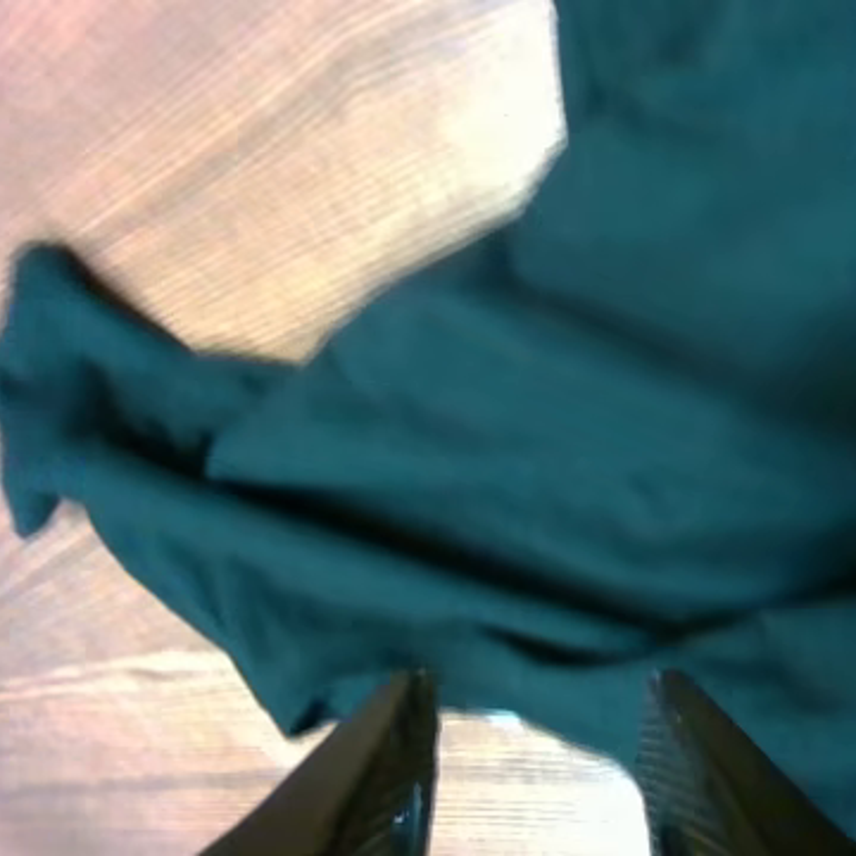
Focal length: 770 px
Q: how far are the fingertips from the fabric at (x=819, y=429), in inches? 6.0 in
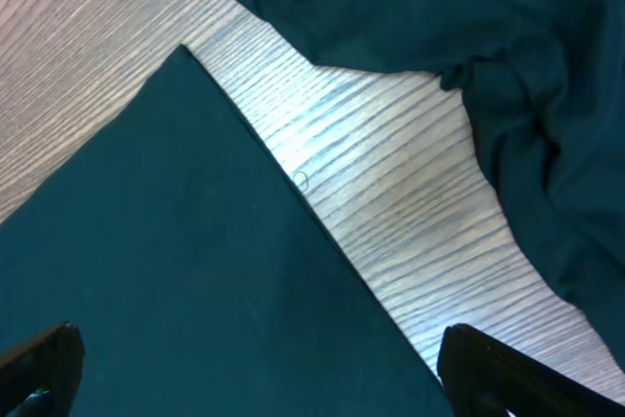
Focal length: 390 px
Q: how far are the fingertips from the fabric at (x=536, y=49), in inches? 9.3 in
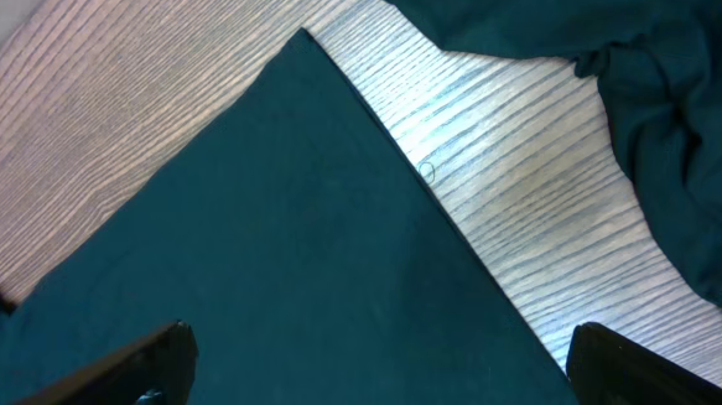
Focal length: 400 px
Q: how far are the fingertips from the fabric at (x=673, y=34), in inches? 9.3 in
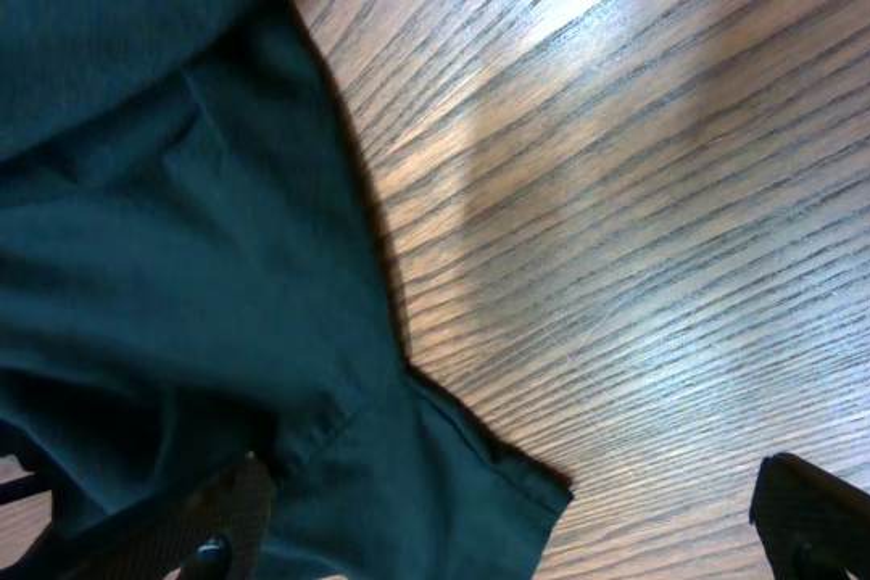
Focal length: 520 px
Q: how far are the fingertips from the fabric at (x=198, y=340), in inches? 6.2 in
